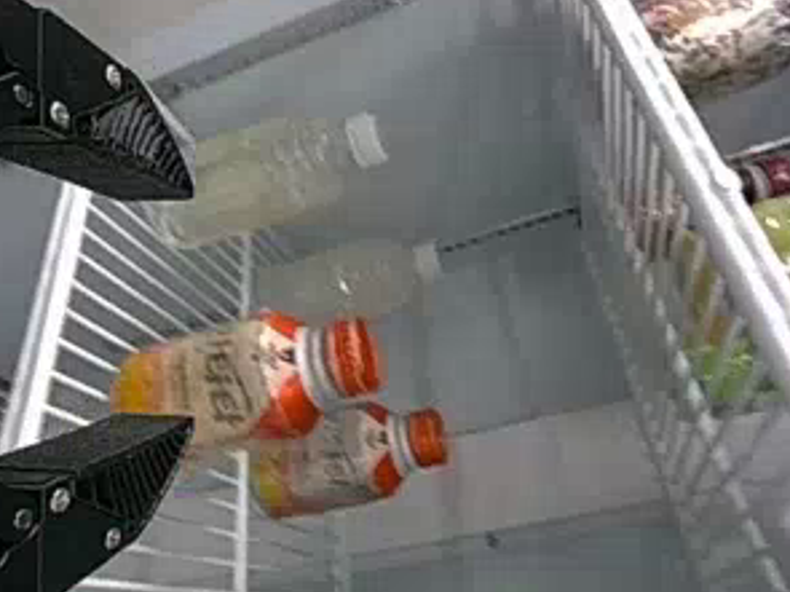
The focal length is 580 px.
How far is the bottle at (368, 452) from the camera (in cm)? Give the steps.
Physical size ≈ 12.9 cm
Edges: (253, 484), (442, 432)
Apparent size = √((442 − 253)² + (484 − 432)²) = 196 px
Depth = focal length × physical size / apparent size = 580 × 12.9 / 196 = 38.2 cm
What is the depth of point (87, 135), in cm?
13.8
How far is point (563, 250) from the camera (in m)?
0.588
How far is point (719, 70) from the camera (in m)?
0.297
